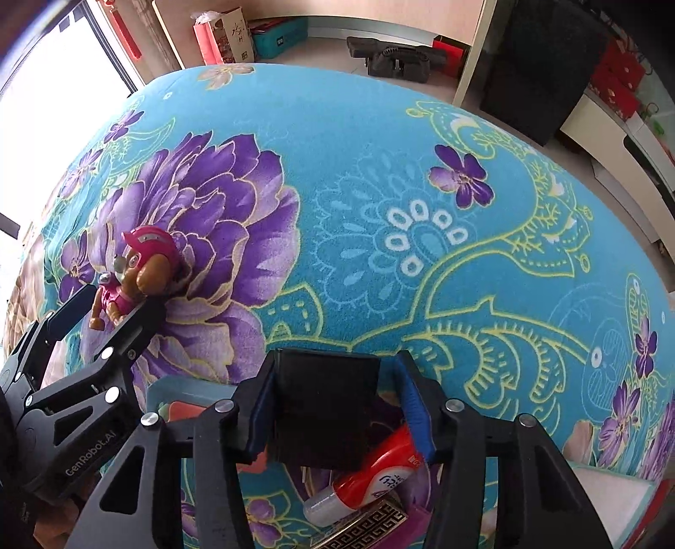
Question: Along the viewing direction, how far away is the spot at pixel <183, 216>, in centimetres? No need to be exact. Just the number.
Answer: 14

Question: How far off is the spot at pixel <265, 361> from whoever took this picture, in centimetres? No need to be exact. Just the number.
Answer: 10

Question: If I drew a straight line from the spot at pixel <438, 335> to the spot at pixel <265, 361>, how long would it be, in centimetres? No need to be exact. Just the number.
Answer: 8

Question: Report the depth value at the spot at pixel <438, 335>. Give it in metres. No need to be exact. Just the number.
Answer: 0.12

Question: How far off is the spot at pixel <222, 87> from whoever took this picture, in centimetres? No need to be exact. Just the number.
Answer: 18

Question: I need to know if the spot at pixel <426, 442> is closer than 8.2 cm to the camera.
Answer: yes

